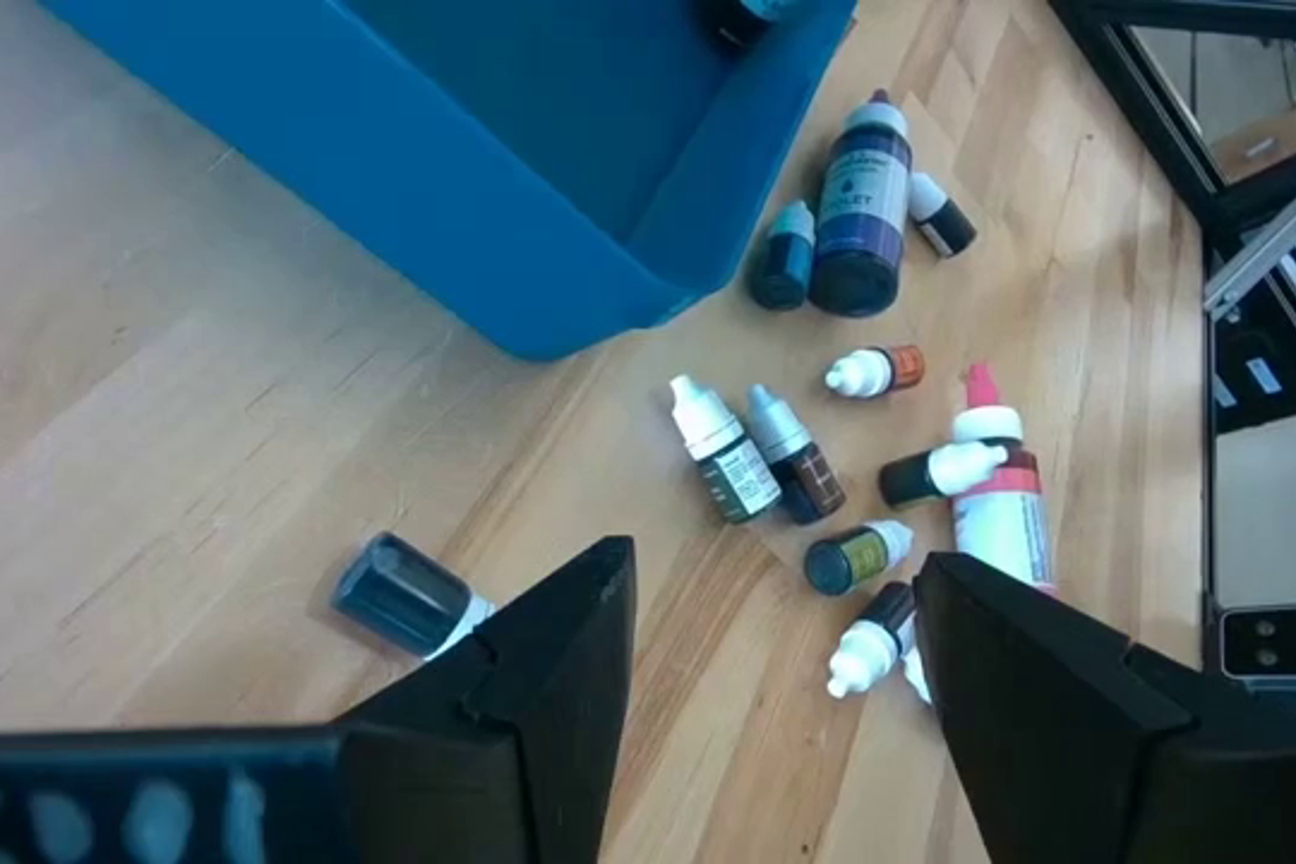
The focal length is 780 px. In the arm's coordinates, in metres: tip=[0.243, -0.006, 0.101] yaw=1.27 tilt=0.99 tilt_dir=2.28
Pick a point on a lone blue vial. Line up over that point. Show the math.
Lone blue vial: at (399, 591)
Spot straight below the gripper: (467, 670)
Offset right in the picture ≈ -0.025 m
Offset up in the picture ≈ 0.012 m
Picture right, in the arm's axes = (cos(yaw), sin(yaw)) = (cos(1.27), sin(1.27)) = (0.296, 0.955)
Picture up, in the arm's axes = (-sin(yaw), cos(yaw)) = (-0.955, 0.296)
Move = offset right * picture right + offset up * picture up = -0.025 * (0.296, 0.955) + 0.012 * (-0.955, 0.296) = (-0.019, -0.020) m
New position = tip + move = (0.243, -0.006) + (-0.019, -0.020) = (0.224, -0.026) m
Distance to move = sqrt((-0.019)^2 + (-0.020)^2) = 0.028 m
Lined up already (within 0.02 m)? 0.028 >= 0.02, so no
